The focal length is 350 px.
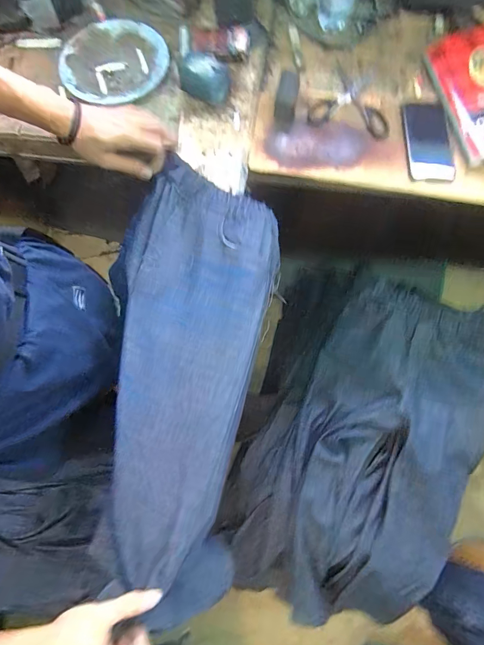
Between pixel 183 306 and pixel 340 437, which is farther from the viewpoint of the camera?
pixel 340 437

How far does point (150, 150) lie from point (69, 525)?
2.658ft

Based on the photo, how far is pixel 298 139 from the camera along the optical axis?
626 millimetres

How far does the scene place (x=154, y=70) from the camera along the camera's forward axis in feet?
2.204

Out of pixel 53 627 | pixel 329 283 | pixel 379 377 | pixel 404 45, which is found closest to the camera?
pixel 53 627

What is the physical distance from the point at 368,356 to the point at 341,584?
58.1 centimetres

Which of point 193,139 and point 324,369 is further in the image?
point 324,369

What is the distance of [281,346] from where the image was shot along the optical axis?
1.203m

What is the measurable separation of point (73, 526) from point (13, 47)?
100.0 cm

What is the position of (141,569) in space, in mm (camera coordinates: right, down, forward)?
(-125, 310, 422)

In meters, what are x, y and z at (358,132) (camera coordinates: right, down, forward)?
(0.207, -0.334, 0.631)

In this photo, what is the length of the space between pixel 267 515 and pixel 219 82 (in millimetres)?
931

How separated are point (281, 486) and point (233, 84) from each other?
2.841 ft

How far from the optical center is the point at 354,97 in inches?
25.39

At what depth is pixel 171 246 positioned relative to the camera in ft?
1.803

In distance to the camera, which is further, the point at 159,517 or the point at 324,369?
the point at 324,369

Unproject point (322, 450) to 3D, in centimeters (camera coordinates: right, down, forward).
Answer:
(19.3, 31.0, 81.3)

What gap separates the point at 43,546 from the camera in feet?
2.530

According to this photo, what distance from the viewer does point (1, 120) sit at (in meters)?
0.649

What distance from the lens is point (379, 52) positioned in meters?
0.675

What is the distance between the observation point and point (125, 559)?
1.413ft

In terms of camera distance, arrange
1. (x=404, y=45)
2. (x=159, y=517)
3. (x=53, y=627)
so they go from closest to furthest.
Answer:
(x=53, y=627) → (x=159, y=517) → (x=404, y=45)

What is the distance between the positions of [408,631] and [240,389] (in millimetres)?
1262
